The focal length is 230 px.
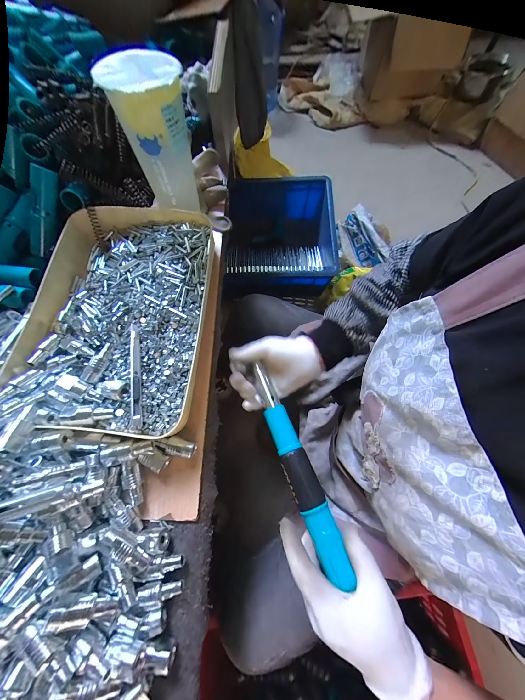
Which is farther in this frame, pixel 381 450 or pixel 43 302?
pixel 43 302

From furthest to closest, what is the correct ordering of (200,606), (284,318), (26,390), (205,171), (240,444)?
(240,444) > (284,318) > (205,171) > (26,390) > (200,606)

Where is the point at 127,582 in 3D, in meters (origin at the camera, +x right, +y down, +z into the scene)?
(-0.133, 0.228, 0.227)

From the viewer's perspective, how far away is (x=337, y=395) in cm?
38.6

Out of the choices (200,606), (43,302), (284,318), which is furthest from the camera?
(284,318)

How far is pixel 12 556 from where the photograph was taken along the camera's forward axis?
208 millimetres

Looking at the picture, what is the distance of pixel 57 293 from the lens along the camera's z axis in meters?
0.328

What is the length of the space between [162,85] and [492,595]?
0.504 metres

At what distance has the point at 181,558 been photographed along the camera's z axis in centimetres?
24.4

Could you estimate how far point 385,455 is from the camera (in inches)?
9.17

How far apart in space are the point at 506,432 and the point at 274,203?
77.1cm

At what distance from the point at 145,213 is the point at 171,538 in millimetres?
445

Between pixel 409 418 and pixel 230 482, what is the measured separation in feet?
2.283

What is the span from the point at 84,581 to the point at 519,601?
338mm

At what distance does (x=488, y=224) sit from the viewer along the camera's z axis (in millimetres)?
184

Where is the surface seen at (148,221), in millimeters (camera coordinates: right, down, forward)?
(-182, -206, 372)

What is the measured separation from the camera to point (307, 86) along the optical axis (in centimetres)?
134.4

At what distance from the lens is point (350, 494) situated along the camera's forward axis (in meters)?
0.387

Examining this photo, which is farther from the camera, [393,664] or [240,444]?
[240,444]

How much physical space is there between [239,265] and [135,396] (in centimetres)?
52.9

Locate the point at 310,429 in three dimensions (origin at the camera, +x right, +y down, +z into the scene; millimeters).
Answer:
(103, 170, 494)

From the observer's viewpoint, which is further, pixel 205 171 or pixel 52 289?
pixel 205 171

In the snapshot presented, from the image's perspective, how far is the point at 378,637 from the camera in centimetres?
19.9
